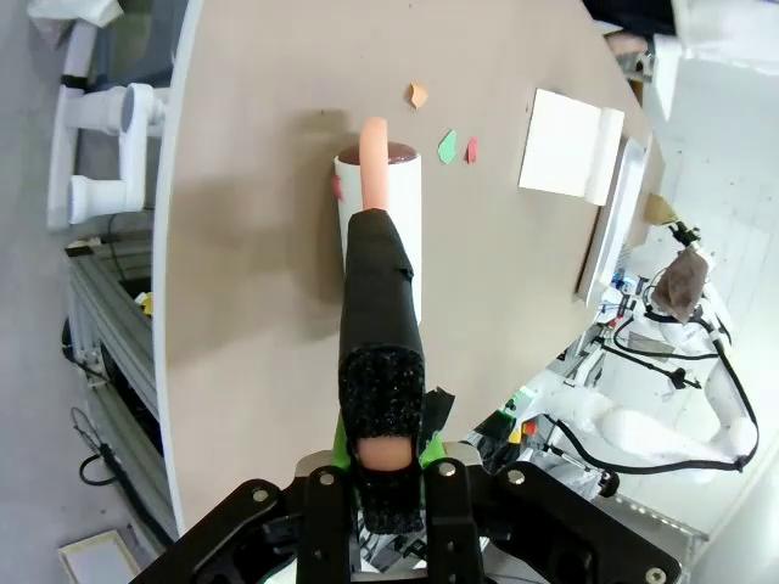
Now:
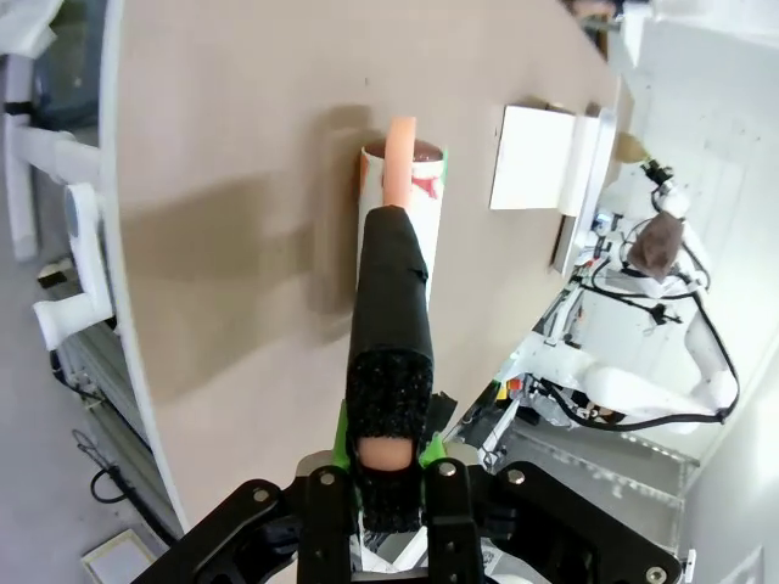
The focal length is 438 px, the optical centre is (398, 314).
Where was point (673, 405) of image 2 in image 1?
[691, 451]
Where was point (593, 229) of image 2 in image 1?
[618, 287]
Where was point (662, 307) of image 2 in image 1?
[683, 371]
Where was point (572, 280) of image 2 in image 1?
[594, 340]
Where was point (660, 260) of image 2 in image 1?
[683, 299]
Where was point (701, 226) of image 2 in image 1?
[725, 292]
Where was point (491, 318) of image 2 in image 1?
[513, 318]
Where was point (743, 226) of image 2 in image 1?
[766, 295]
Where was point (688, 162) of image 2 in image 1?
[715, 228]
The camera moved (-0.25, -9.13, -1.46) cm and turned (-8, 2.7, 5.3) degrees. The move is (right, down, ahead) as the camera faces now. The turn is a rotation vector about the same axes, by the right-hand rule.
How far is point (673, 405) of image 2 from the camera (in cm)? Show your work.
In image 1: (691, 451)
Lens distortion: too large to triangulate
Estimated depth ≈ 97.2 cm
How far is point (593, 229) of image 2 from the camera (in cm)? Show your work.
In image 1: (618, 287)
Lens distortion: too large to triangulate
Estimated depth ≈ 226.7 cm
